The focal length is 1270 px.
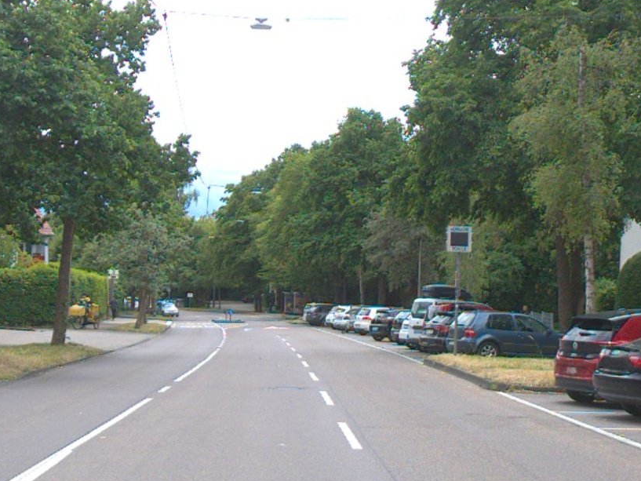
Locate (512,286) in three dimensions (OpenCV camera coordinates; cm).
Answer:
(1194, 268, 7865)

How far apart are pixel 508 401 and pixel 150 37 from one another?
20586 millimetres

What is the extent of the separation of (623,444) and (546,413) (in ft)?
13.0

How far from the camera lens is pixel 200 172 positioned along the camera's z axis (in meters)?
37.3

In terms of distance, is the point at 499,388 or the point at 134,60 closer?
the point at 499,388

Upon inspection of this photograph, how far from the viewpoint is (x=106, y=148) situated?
27.9m

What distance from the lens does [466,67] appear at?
4109 centimetres

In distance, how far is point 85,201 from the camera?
3363 cm

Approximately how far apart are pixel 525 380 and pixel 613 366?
516cm

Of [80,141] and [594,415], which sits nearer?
[594,415]

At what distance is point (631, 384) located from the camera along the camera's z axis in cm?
1750

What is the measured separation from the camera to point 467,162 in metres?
38.3

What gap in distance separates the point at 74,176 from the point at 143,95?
9.33ft

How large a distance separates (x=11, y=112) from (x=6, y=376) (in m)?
5.20

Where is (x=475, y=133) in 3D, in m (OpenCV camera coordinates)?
(4.64, -3.04, 38.08)

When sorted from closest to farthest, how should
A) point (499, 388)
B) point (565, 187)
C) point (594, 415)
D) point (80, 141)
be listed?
point (594, 415) < point (499, 388) < point (80, 141) < point (565, 187)

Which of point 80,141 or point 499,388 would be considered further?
point 80,141

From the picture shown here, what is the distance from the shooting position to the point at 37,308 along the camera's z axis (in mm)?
63471

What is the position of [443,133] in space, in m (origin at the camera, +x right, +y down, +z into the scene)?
(3.64, -3.01, 37.71)

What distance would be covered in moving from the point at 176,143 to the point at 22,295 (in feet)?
94.2

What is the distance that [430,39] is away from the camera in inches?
1800

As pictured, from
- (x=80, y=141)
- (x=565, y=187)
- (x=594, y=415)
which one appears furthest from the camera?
(x=565, y=187)

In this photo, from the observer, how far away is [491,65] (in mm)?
38928
